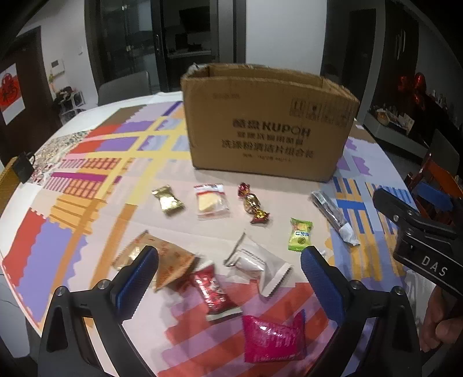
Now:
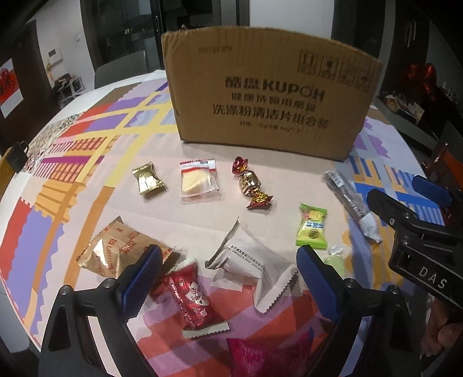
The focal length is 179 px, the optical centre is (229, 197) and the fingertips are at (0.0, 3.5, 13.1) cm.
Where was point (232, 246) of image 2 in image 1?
[242, 249]
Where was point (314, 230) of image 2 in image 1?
[302, 238]
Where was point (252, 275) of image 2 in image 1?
[258, 269]
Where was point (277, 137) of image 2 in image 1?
[272, 166]
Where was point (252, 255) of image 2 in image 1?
[257, 255]
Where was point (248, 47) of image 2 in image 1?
[252, 96]
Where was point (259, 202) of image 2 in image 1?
[259, 218]
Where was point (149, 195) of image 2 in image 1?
[170, 213]
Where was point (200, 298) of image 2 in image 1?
[220, 289]
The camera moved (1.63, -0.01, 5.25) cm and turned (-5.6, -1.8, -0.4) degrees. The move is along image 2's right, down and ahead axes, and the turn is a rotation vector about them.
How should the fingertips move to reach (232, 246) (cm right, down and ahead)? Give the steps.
Same point in image 1: (242, 249)
Lens distortion: small
Corrected for the turn = (242, 249) rotated by (5.6, 1.8, 0.4) degrees = (247, 231)
Parallax in x = 247 − 232 = 15 px
Pixels from centre = 247 − 229 = 18 px
Depth = (focal length × move right − pixels from centre × move ahead) / parallax = (179 × 1.63 − 18 × 5.25) / 15 = (291.77 − 94.5) / 15 = 197.27 / 15 = 13.2 cm
Right of the camera = (x − centre x) × depth / focal length = (232 − 229) × 13.2 / 179 = 0.2 cm
Down from the camera = (y − centre y) × depth / focal length = (246 − 197) × 13.2 / 179 = 3.6 cm
From the fingertips = (right, down, depth) − fingertips = (0.2, 3.6, 13.2) − (0.0, 3.5, 13.1) = (0.2, 0.1, 0.1) cm
Between the fingers? yes
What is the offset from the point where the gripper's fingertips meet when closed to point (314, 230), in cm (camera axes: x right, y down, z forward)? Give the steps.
Same point in image 1: (302, 238)
Lens distortion: too large to triangulate
Estimated depth ≈ 14.5 cm
Right of the camera ≈ 7.7 cm
Down from the camera ≈ 3.0 cm
From the fingertips = (right, down, depth) − fingertips = (7.7, 3.0, 14.5) − (0.0, 3.5, 13.1) = (7.7, -0.5, 1.4) cm
Between the fingers? no
